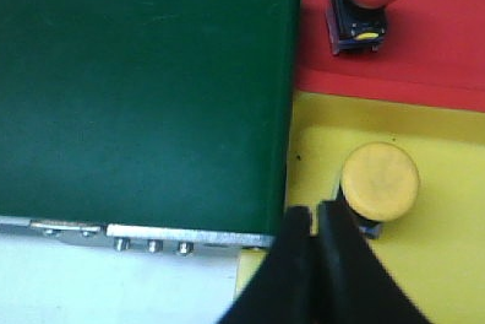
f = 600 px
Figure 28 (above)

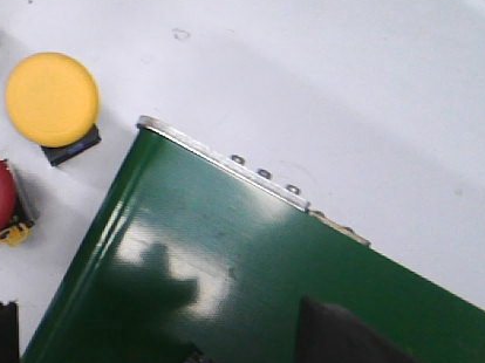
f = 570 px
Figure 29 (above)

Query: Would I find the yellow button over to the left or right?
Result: left
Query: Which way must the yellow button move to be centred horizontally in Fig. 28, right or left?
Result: left
